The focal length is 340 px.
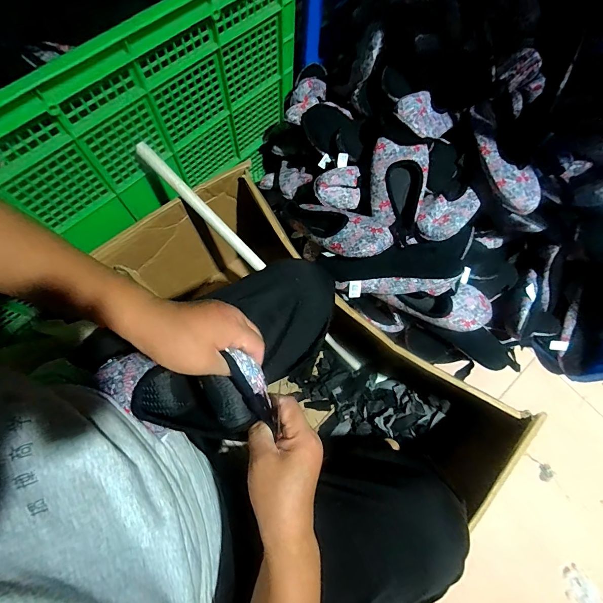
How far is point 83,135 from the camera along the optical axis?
1.811 ft

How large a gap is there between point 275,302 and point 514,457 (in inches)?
17.75

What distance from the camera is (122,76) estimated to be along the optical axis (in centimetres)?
53.2

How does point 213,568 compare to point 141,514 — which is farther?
point 213,568

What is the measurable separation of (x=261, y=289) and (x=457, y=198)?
1.543ft

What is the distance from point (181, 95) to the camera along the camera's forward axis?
2.080ft

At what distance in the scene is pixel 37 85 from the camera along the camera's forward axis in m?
0.450

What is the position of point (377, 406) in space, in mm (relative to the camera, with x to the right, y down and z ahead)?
(175, 240, 790)

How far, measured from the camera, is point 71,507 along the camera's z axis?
0.233 meters

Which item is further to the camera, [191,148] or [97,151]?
[191,148]

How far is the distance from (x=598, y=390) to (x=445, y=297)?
59.8cm

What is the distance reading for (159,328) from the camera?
296mm

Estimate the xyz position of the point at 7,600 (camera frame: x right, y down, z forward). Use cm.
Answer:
(-14.2, 14.4, 16.6)

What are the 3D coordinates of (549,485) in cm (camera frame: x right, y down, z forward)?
(59.4, 44.0, 82.4)

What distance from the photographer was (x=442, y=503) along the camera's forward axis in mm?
383

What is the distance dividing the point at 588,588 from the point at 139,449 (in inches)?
39.28

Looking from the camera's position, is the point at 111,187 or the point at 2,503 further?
the point at 111,187

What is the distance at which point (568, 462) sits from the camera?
837mm

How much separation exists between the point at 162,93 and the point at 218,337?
521 millimetres

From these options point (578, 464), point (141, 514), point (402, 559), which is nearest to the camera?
point (141, 514)

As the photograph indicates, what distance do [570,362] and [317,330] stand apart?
73.8cm

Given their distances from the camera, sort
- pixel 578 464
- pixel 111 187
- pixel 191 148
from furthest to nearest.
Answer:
pixel 578 464 > pixel 191 148 > pixel 111 187

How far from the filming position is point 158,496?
293mm
